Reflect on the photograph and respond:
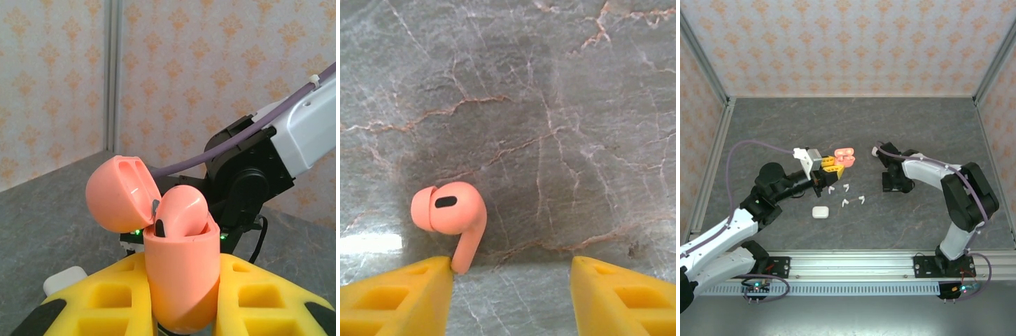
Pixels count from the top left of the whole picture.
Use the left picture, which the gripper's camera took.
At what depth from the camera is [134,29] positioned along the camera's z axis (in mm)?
773

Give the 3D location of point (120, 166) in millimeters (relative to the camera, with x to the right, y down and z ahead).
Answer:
(-13, 0, 75)

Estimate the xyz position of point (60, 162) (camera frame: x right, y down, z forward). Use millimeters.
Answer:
(-303, -15, 790)

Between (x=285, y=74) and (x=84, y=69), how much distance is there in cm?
52.6

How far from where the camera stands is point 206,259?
68mm

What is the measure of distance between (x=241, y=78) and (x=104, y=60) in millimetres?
406

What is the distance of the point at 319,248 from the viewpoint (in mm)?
562

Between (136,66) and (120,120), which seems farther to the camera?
(120,120)

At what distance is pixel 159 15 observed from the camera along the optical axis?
0.73 m

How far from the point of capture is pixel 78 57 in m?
0.74

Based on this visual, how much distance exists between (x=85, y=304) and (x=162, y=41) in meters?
0.78

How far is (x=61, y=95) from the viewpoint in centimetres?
72.8

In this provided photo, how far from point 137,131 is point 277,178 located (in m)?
0.69

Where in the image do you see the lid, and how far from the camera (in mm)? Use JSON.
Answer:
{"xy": [117, 192], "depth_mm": 67}

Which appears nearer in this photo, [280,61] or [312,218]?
[280,61]

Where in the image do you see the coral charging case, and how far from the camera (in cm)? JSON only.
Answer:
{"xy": [178, 259], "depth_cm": 6.7}

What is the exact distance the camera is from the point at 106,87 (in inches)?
33.49

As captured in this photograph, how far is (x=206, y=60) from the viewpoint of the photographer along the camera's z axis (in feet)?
2.31

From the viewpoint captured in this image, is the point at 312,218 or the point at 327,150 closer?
the point at 327,150
